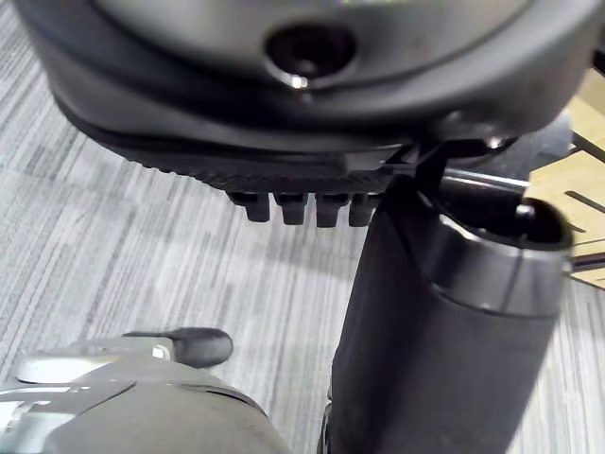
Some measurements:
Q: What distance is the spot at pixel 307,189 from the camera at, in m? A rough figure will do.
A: 0.09 meters
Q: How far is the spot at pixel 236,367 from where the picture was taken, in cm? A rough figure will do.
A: 56 centimeters
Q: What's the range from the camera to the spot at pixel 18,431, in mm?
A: 148 millimeters
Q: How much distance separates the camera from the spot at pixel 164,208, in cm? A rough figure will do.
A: 56 centimeters
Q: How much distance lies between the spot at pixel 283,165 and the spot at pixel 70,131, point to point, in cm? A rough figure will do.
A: 69 centimeters
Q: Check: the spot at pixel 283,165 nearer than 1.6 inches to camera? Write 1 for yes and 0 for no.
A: 0
